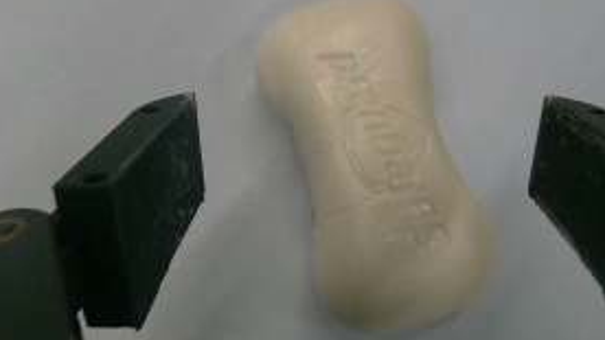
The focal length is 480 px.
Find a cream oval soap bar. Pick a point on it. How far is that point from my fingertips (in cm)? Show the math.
Where the fingertips would meet: pixel (358, 115), depth ≈ 10.8 cm
Cream oval soap bar: pixel (404, 224), depth ≈ 12.0 cm
Forward = object depth - fingertip depth = 12.0 - 10.8 = 1.2 cm
Right of the fingertips ≈ 1.2 cm
Down from the fingertips ≈ 2.7 cm
Distance = sqrt(forward^2 + right^2 + down^2) = sqrt(1.2^2 + 1.2^2 + 2.7^2) = 3.2 cm
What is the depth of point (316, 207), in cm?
13.0
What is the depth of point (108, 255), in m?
0.074
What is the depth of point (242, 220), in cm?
14.8
